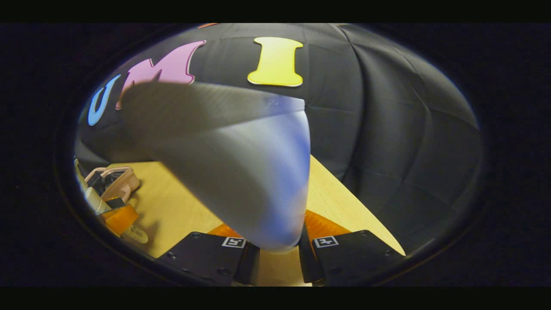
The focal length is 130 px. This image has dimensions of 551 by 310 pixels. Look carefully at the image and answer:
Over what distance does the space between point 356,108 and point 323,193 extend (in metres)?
0.43

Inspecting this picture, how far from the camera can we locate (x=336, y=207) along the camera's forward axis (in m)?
0.21

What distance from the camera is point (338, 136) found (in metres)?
0.47

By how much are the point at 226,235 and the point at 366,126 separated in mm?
621

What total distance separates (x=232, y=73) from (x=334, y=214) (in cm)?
46.1

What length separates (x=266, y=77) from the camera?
0.29m

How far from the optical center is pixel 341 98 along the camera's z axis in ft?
1.19

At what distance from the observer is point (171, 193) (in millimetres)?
208

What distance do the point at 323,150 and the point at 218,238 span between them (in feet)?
1.67

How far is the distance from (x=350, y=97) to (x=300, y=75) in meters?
0.22

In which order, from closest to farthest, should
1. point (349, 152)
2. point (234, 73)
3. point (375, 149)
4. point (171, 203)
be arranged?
1. point (171, 203)
2. point (234, 73)
3. point (375, 149)
4. point (349, 152)

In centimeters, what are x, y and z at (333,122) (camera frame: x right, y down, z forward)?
(21.6, -17.9, 42.4)

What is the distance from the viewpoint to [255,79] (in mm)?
292

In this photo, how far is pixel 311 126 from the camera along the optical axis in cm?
42.4

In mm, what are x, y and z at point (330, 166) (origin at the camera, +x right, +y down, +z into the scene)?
(259, 8, 575)

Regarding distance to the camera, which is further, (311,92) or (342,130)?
(342,130)

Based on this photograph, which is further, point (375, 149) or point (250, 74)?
point (375, 149)

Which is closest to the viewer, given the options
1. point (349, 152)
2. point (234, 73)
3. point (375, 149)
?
point (234, 73)

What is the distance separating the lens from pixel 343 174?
0.63m

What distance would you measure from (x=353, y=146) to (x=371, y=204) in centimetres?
34.4

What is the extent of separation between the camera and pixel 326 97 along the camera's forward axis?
359 mm

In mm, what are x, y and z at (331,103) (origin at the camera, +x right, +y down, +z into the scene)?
(195, -246, 375)

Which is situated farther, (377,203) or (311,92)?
(377,203)
